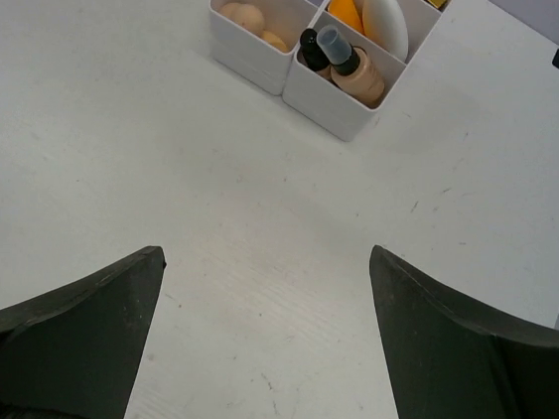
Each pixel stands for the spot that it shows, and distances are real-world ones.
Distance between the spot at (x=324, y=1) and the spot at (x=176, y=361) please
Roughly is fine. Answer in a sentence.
That's roughly 0.35 m.
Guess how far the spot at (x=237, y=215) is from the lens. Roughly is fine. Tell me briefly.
Somewhere near 0.38 m.
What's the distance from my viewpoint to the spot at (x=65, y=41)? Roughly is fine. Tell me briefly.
0.41 m, roughly.
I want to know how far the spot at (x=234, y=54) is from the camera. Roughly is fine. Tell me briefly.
Somewhere near 0.40 m.
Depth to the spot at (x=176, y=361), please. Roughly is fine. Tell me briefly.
Maybe 0.33 m.
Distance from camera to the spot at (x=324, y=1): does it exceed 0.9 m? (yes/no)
No
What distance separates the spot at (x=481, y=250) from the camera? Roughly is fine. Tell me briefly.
0.41 m, roughly.
